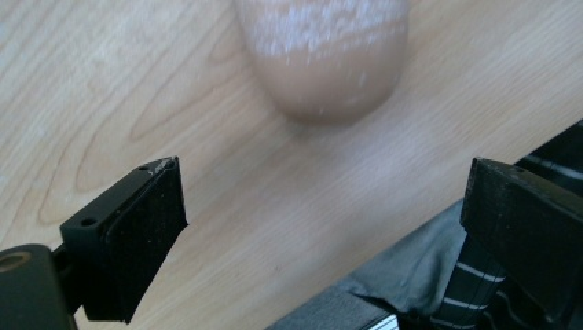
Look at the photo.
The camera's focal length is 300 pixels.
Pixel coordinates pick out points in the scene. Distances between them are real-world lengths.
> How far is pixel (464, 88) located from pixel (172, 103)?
The distance of pixel (464, 88) from pixel (172, 103) is about 0.128 m.
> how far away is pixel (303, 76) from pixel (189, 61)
A string stretched from pixel (189, 61) to pixel (303, 76) would measure 0.052 m.
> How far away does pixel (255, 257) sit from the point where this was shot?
Seen from the camera, pixel (255, 257) lies at a depth of 0.160 m.
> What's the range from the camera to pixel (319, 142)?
From the viewpoint of this photo, pixel (319, 142) is 0.137 m away.
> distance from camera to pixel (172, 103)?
By my estimate, pixel (172, 103) is 0.129 m from the camera.
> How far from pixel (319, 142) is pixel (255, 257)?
Taking depth into account, pixel (255, 257) and pixel (319, 142) are 0.072 m apart.
